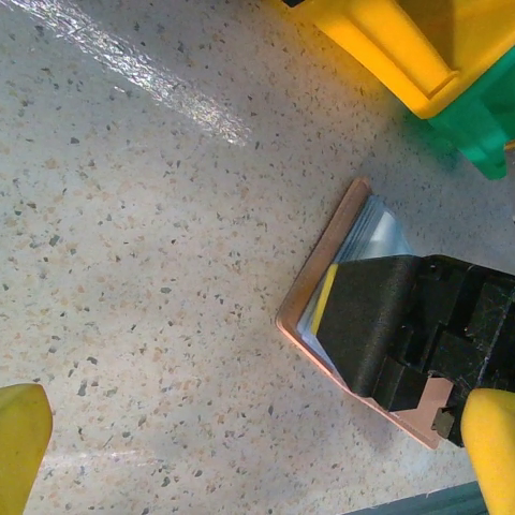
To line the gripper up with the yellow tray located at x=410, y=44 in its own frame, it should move 76 millimeters right and 73 millimeters up.
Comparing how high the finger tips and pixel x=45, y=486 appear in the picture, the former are higher.
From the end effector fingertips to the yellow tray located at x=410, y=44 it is 197 millimeters.
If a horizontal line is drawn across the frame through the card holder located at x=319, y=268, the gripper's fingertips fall below it.
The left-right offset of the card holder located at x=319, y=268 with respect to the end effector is 34 millimeters right.
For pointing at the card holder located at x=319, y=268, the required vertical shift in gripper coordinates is down.
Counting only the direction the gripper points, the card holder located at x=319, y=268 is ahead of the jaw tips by 130 millimeters.
